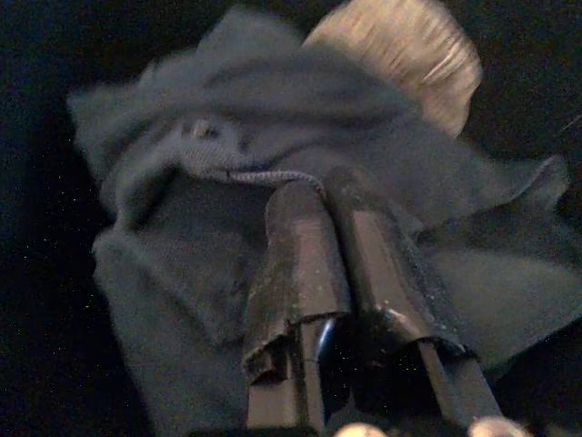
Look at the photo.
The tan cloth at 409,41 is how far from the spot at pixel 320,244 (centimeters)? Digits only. 15.7
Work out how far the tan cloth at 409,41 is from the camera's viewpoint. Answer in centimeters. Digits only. 18.0
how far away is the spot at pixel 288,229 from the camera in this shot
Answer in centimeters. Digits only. 6.6
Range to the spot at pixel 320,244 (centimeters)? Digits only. 6.3
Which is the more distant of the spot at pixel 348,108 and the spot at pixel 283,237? spot at pixel 348,108
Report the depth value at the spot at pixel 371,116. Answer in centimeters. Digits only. 14.8
